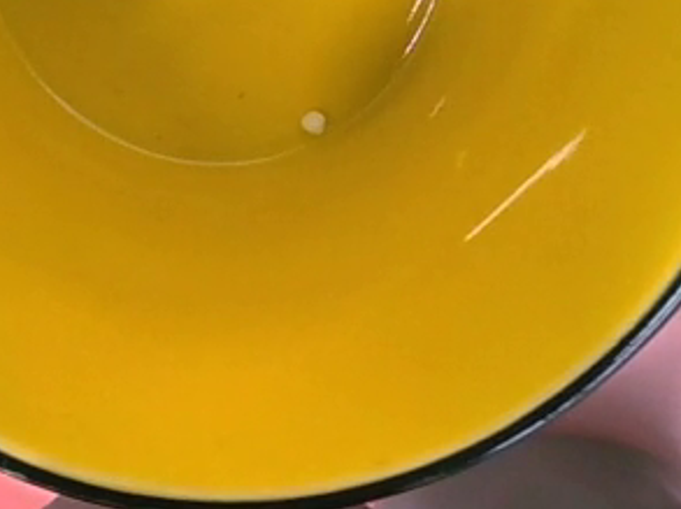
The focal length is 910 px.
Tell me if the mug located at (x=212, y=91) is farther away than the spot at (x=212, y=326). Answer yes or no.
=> yes
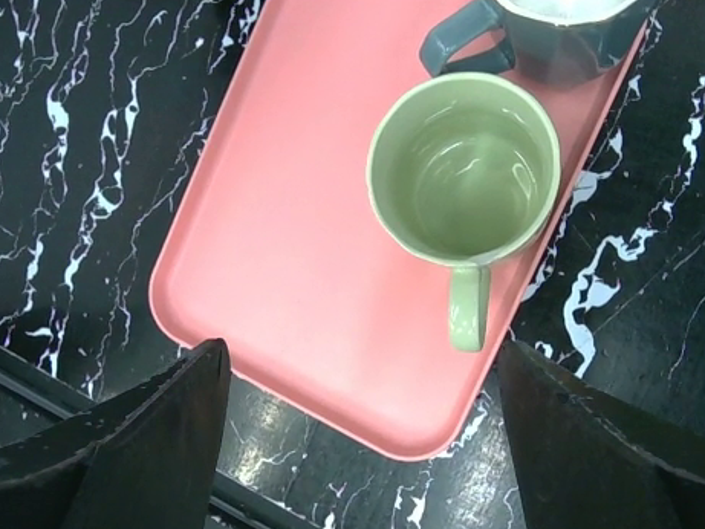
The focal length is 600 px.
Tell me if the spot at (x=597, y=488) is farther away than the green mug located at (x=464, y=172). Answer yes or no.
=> no
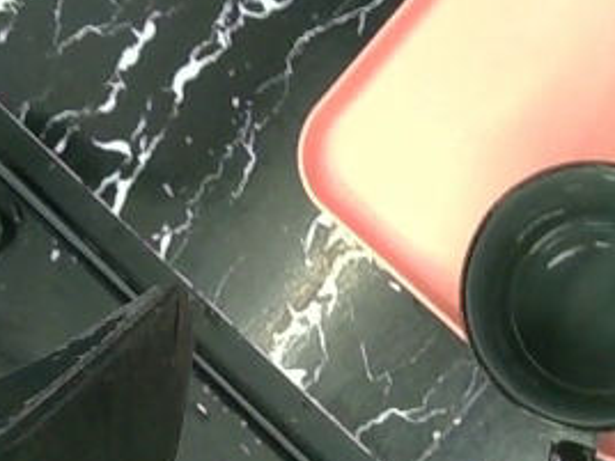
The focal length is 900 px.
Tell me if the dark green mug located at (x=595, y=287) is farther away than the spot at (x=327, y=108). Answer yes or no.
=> no
